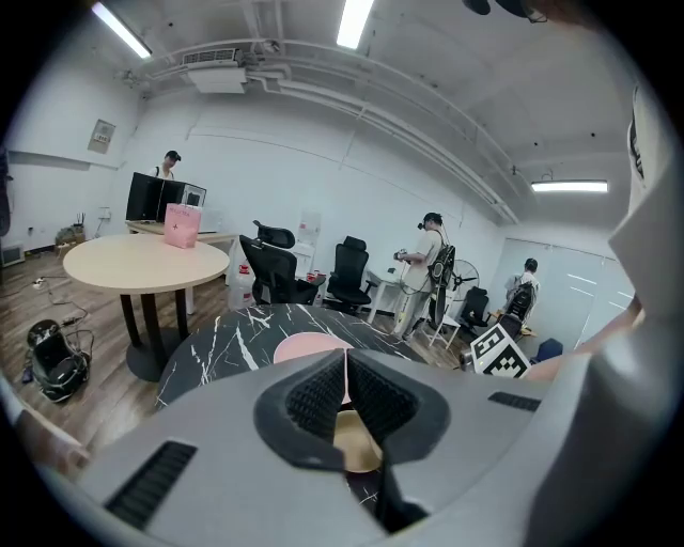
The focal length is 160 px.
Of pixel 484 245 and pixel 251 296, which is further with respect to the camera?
pixel 484 245

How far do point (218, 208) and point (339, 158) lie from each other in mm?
1870

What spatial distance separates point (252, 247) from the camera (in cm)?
99.1

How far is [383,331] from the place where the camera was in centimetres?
71.2

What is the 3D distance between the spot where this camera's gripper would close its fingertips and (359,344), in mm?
504

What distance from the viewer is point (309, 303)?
150.6 cm

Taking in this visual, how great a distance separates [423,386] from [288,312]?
63.7 cm

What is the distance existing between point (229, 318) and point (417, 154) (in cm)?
322.3

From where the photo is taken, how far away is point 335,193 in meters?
2.130

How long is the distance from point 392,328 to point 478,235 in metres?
2.724

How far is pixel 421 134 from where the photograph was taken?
1.607m

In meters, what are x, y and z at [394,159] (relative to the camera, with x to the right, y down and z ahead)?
(0.828, -1.793, 2.169)

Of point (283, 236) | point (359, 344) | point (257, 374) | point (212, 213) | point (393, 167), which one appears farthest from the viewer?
point (393, 167)

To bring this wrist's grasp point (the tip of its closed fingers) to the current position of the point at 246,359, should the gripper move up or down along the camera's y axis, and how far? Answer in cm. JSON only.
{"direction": "down", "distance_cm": 16.4}

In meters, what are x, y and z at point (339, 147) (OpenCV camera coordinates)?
(-0.043, -1.822, 1.997)

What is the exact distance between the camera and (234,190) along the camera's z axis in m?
1.867

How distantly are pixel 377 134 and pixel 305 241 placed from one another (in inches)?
81.00

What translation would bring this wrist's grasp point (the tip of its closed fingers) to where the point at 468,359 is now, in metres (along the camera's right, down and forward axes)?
(0.192, 0.084, 0.089)

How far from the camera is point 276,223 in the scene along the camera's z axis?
207.4 centimetres

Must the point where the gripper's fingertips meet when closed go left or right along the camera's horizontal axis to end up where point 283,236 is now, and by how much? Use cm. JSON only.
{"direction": "left", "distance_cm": 39.5}

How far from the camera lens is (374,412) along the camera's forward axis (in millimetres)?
72

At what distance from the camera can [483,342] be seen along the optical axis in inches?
7.62

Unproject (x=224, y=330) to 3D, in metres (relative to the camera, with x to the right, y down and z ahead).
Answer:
(-0.348, 0.171, 0.403)

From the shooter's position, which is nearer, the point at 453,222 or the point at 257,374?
the point at 257,374

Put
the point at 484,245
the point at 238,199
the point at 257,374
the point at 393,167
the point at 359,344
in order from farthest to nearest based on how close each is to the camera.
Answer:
1. the point at 484,245
2. the point at 393,167
3. the point at 238,199
4. the point at 359,344
5. the point at 257,374

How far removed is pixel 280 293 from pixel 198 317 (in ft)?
3.073

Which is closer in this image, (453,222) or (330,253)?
(330,253)
